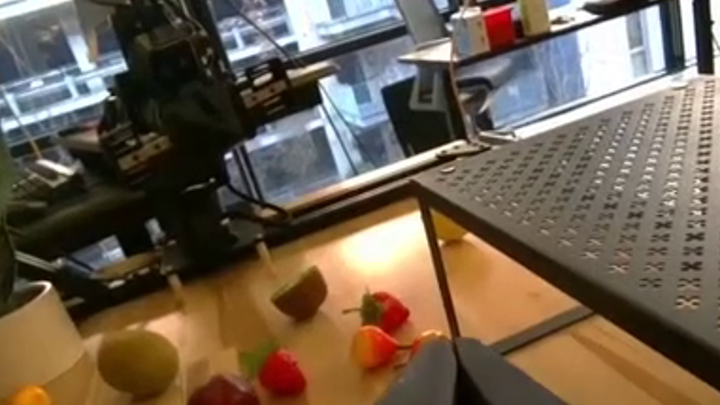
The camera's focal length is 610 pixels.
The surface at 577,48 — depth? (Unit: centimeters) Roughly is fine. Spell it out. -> Three hundred eighty centimetres.
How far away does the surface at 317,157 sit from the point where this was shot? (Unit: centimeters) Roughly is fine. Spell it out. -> Three hundred seventy-seven centimetres.
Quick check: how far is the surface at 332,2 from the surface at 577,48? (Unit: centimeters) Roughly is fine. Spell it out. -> One hundred fifty-two centimetres.
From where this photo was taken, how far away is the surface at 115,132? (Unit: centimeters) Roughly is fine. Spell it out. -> Fifty-six centimetres.
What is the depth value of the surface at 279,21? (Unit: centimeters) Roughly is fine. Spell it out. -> Three hundred fifty-six centimetres.
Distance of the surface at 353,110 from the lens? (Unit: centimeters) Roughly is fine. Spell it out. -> Three hundred seventy-five centimetres.
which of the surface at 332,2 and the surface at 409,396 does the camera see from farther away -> The surface at 332,2.
